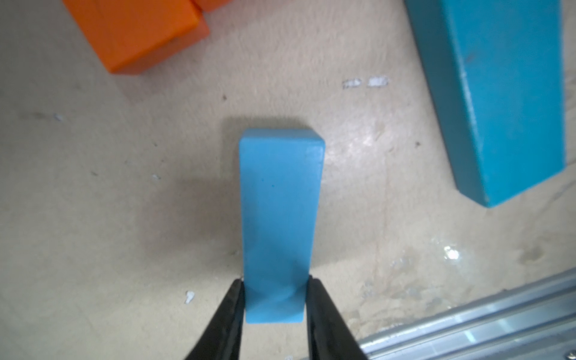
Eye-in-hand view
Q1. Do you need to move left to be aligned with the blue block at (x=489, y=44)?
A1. No

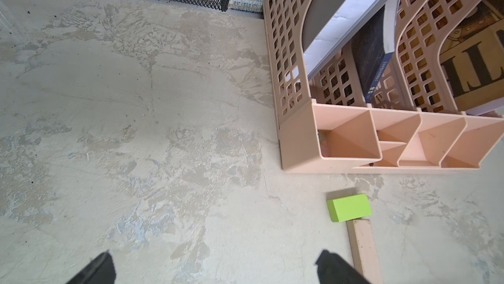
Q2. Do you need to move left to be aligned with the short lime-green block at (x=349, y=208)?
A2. No

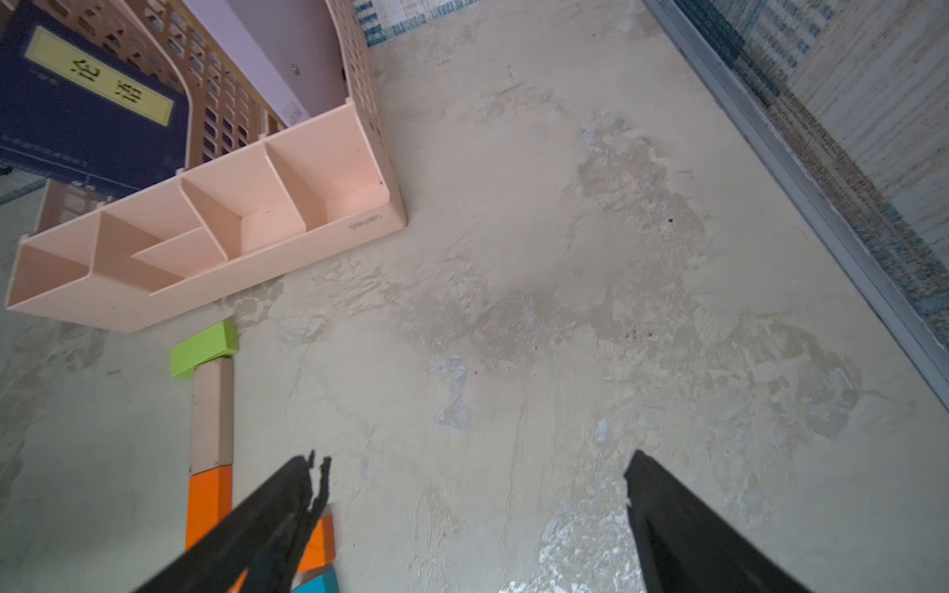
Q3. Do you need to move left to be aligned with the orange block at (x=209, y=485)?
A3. Yes

